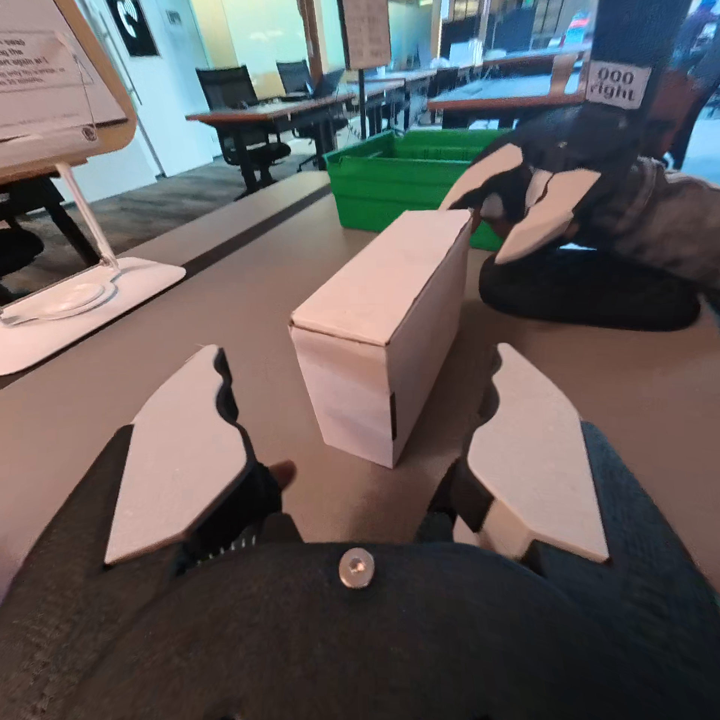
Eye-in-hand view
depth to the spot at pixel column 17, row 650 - 1.7 inches.
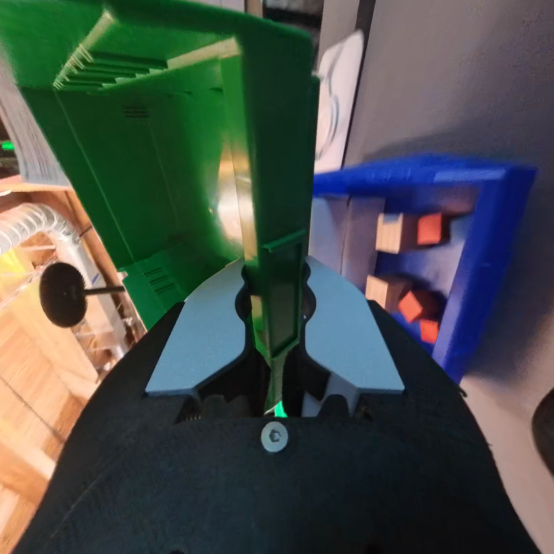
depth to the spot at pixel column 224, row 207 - 8.6 inches.
